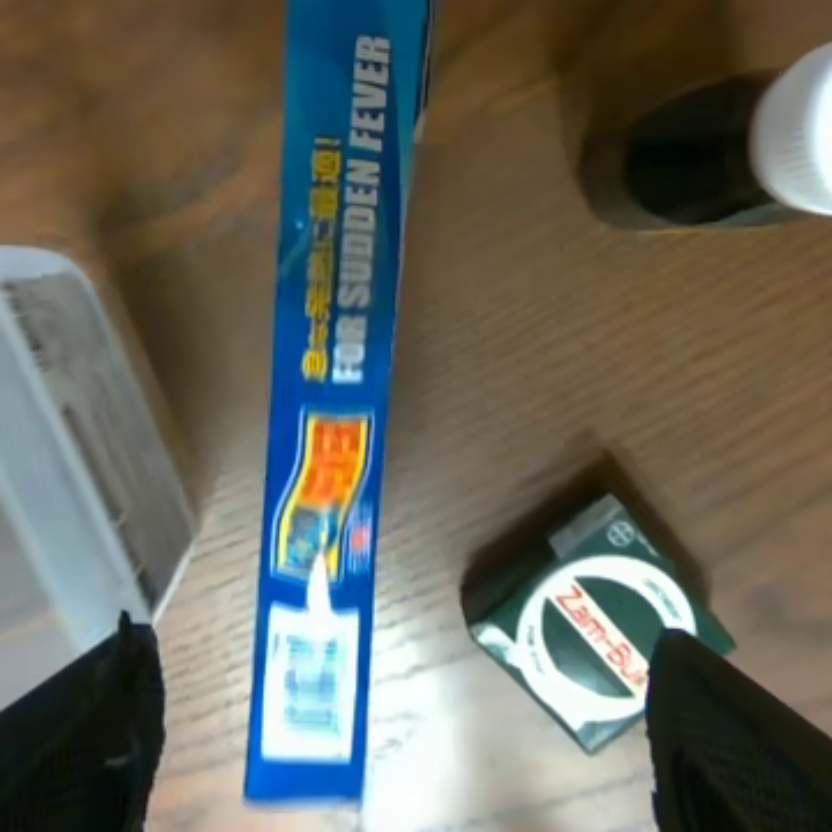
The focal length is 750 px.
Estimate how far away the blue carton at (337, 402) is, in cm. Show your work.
Real span: about 2.3 cm
Edges: (269, 398), (386, 405)
Span in the image = sqrt((386 - 269)^2 + (405 - 398)^2) = 117 px
Distance = focal length * real span / span in the image = 750 * 2.3 / 117 = 14.7 cm
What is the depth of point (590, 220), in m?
0.23
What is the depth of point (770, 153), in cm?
13.5
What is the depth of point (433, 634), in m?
0.26
